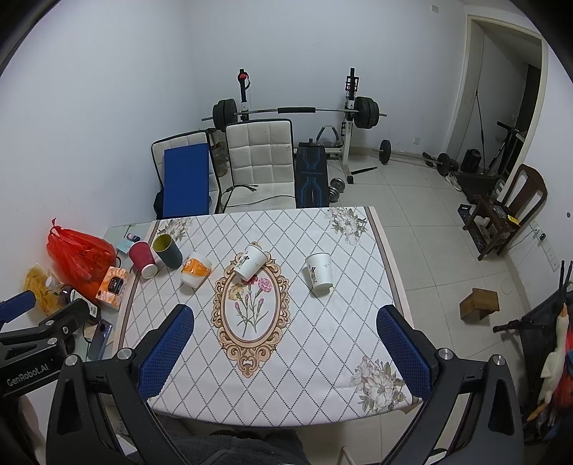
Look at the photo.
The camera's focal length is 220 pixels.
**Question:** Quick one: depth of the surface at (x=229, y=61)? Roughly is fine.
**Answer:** Seen from the camera, the surface at (x=229, y=61) lies at a depth of 164 cm.

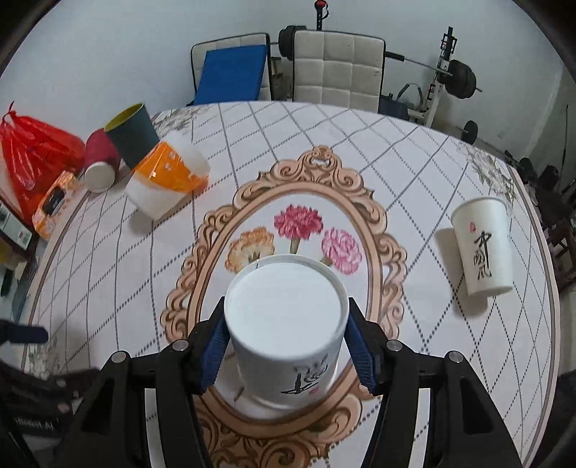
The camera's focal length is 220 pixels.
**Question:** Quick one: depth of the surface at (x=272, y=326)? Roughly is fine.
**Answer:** Seen from the camera, the surface at (x=272, y=326) lies at a depth of 9 cm.

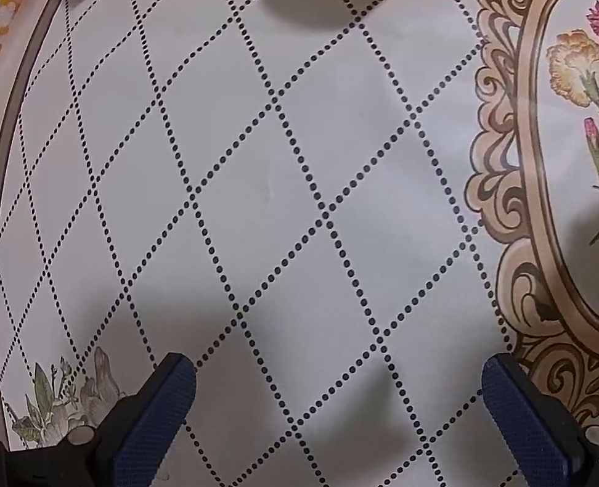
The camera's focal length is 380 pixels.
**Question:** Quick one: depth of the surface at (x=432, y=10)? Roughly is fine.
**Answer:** Seen from the camera, the surface at (x=432, y=10) lies at a depth of 21 cm.

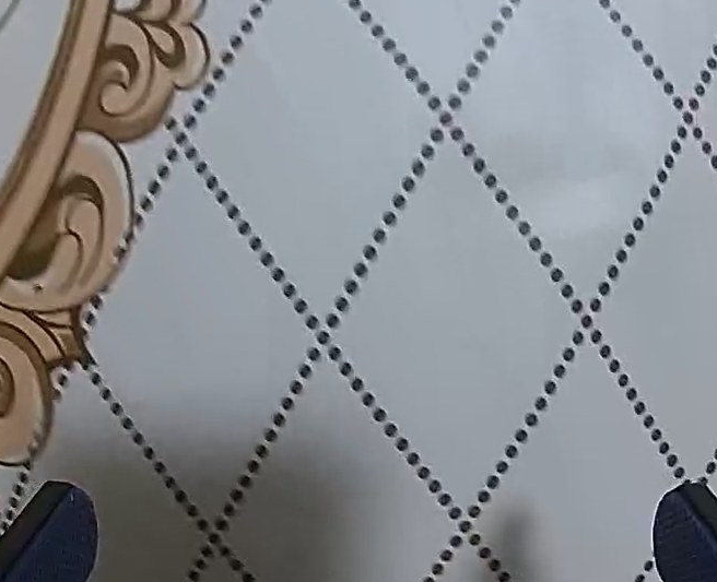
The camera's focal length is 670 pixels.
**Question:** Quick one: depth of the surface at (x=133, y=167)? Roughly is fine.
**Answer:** Seen from the camera, the surface at (x=133, y=167) lies at a depth of 17 cm.

